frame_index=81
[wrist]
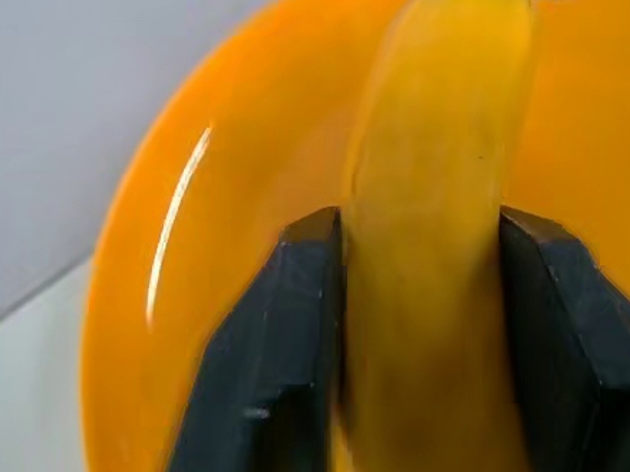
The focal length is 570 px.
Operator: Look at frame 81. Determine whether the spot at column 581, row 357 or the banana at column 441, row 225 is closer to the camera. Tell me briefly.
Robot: Closer: the spot at column 581, row 357
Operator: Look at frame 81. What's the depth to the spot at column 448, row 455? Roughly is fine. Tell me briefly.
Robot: Maybe 0.08 meters.
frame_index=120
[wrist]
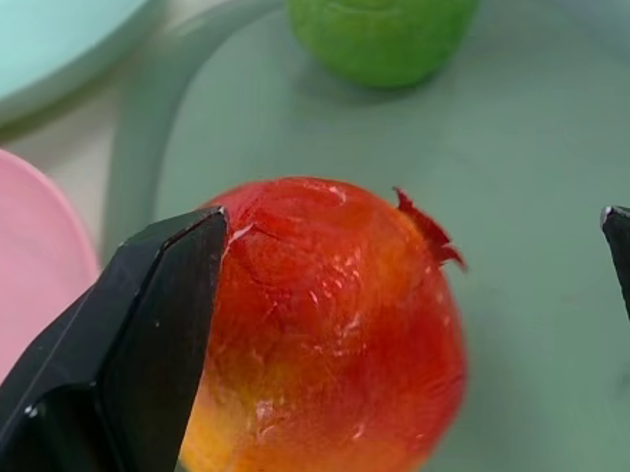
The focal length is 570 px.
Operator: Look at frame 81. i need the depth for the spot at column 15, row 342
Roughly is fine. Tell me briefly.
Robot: Depth: 0.17 meters.
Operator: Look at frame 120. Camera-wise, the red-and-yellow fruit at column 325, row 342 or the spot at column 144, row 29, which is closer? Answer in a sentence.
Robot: The red-and-yellow fruit at column 325, row 342 sits closer.
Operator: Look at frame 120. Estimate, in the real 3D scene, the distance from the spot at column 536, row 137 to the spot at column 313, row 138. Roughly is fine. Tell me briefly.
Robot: Somewhere around 0.07 meters.
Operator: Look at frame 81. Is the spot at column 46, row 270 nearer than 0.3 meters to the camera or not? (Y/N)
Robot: Y
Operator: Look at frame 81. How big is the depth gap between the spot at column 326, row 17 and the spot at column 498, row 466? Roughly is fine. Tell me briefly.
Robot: About 0.08 meters further away.
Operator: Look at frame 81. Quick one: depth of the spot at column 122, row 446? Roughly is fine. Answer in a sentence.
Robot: That's 0.13 meters.
